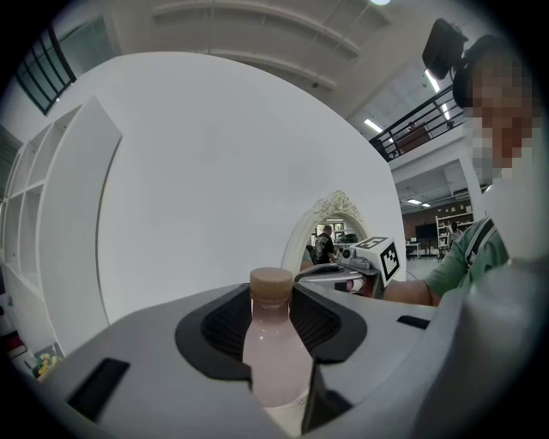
camera range to the surface at 232,309: 81 mm
the surface at 383,147 z-depth: 2788 mm
the surface at 358,195/the surface at 177,177 farther from lens: the surface at 358,195
closer: the surface at 274,117 or the surface at 373,195: the surface at 274,117
the surface at 355,170 depth value: 699 mm
